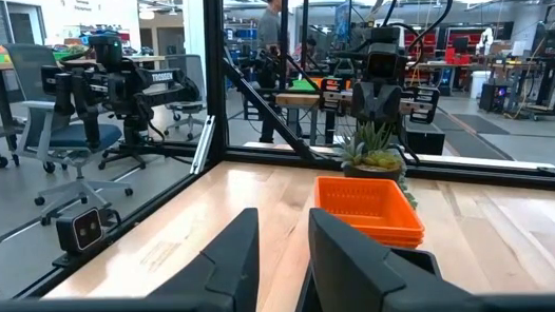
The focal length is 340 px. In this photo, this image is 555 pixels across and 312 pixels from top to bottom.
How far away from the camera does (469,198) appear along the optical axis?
0.637 meters

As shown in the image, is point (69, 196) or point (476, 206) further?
point (69, 196)

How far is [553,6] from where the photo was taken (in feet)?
14.366

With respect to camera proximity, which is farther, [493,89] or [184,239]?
[493,89]

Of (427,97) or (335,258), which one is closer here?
(335,258)

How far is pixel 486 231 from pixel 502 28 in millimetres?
5210

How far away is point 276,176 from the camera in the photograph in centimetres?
72.2

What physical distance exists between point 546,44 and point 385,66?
510.9 centimetres

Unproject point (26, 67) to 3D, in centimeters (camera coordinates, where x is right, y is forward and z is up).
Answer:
(-147.8, 193.2, 52.0)

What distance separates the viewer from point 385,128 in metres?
0.609

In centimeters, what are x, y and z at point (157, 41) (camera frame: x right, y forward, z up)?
(-157.4, 443.2, 149.7)

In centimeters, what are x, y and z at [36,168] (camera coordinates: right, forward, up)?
(-206.0, 277.8, -10.2)

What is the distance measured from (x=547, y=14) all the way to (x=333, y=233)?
5.658 meters

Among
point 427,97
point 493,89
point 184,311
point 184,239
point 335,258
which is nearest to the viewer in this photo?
point 184,311

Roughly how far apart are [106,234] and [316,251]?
17.55 inches

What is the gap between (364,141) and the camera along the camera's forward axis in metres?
0.617

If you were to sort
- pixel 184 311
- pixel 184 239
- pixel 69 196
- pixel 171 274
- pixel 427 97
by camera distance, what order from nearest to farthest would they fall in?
pixel 184 311, pixel 171 274, pixel 184 239, pixel 427 97, pixel 69 196

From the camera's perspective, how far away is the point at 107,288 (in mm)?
367

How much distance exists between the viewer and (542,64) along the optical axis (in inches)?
176.56

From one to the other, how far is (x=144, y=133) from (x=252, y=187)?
417 millimetres

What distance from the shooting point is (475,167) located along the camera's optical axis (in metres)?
0.752

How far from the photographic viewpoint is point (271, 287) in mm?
380

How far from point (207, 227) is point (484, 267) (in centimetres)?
37.2
